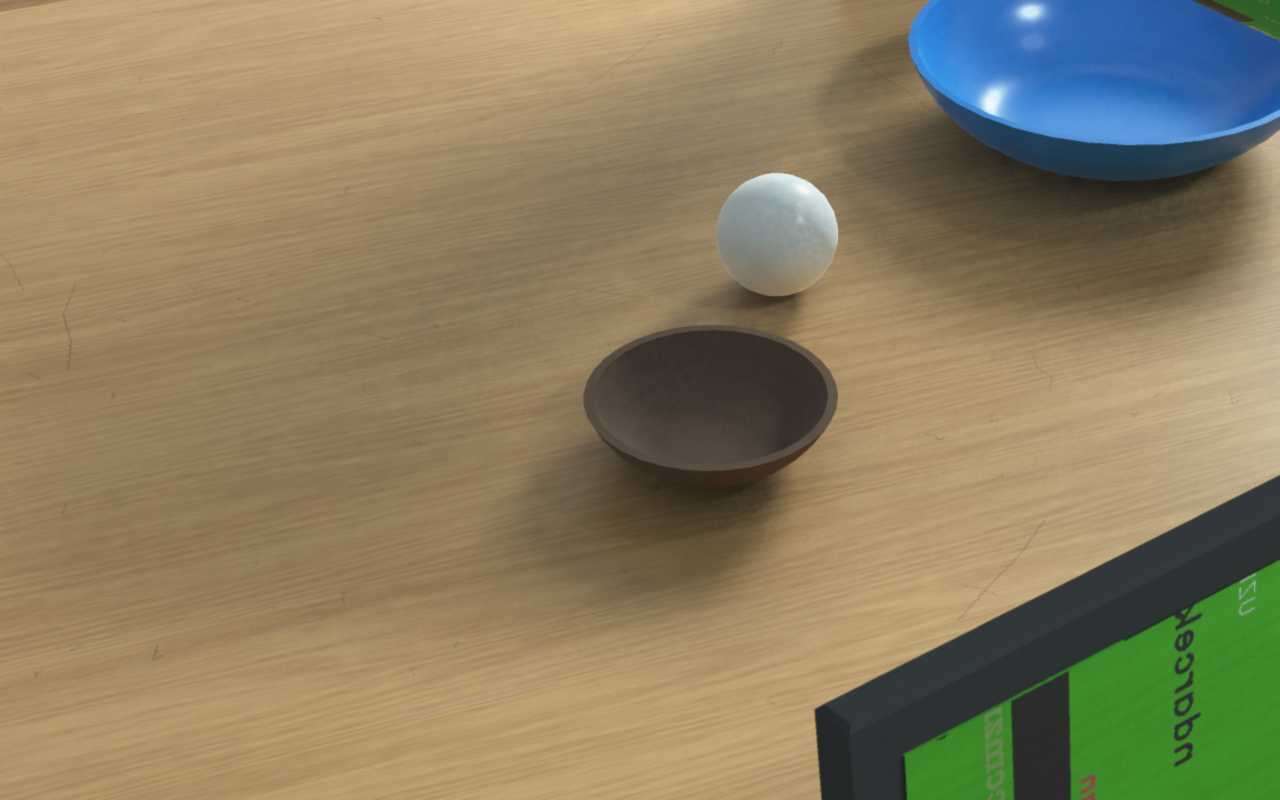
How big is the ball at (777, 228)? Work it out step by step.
Actual span: about 3.9 cm
Opposite edges: (777, 173), (777, 295)
Apparent span = 295 - 173 = 122 px
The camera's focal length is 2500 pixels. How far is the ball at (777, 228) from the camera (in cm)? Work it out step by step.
Distance = focal length * actual span / apparent span = 2500 * 3.9 / 122 = 79.9 cm
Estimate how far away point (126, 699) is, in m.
0.67
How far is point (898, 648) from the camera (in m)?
0.68
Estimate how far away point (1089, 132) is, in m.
0.90
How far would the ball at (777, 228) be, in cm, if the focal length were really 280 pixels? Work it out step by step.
Distance = focal length * actual span / apparent span = 280 * 3.9 / 122 = 9.0 cm
